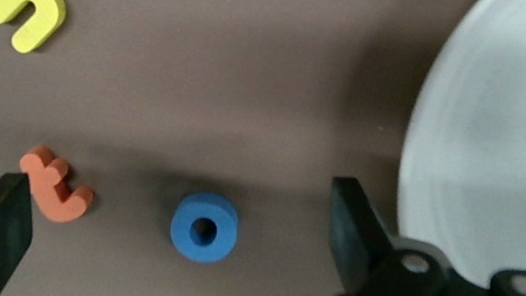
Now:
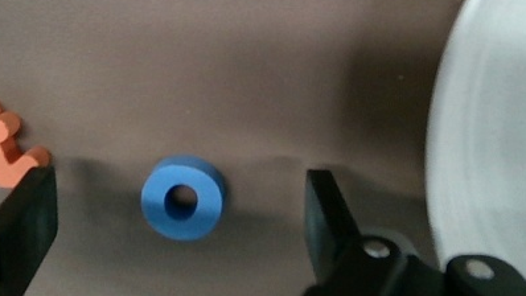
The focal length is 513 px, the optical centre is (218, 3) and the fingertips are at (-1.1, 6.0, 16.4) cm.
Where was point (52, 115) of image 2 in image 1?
[95, 161]
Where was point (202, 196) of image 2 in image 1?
[220, 225]
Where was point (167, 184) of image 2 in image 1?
[191, 217]
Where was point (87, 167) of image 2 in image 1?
[126, 204]
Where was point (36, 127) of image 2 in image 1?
[82, 171]
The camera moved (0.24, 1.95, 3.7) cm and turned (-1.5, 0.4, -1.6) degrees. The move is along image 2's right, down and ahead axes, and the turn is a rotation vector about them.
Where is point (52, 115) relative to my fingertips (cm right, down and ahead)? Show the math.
In image 1: (95, 161)
Lens distortion: small
Without the rotation = (95, 161) rotated by (1.5, -0.4, 1.6) degrees = (88, 143)
Shift in x = 88 - 52 = 36 px
Pixels from centre = 88 - 218 = -130 px
Depth = (focal length · move right - pixels from centre · move ahead) / shift = (513 · 0.24 - (-130) · 3.7) / 36 = (123.12 - (-481)) / 36 = 604.12 / 36 = 16.8 cm
Right of the camera = (x - centre x) · depth / focal length = (52 - 218) · 16.8 / 513 = -5.4 cm
Down from the camera = (y - centre y) · depth / focal length = (115 - 3) · 16.8 / 513 = 3.7 cm
Offset = (right, down, depth) - fingertips = (-5.4, 3.7, 16.8) - (-1.1, 6.0, 16.4) = (-4.3, -2.3, 0.4) cm
Between the fingers? no
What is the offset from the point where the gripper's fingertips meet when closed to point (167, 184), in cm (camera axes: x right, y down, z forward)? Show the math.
In image 1: (191, 217)
Lens distortion: small
Without the rotation = (191, 217) rotated by (1.5, -0.4, 1.6) degrees = (182, 201)
Shift in y = 201 - 184 = 17 px
Pixels from centre = 201 - 3 = 198 px
Depth = (focal length · move down - pixels from centre · move ahead) / shift = (513 · 1.95 - 198 · 3.7) / 17 = (1000.35 - 732.6) / 17 = 267.75 / 17 = 15.8 cm
Right of the camera = (x - centre x) · depth / focal length = (167 - 218) · 15.8 / 513 = -1.6 cm
Down from the camera = (y - centre y) · depth / focal length = (184 - 3) · 15.8 / 513 = 5.6 cm
Offset = (right, down, depth) - fingertips = (-1.6, 5.6, 15.8) - (-1.1, 6.0, 16.4) = (-0.5, -0.4, -0.6) cm
Between the fingers? yes
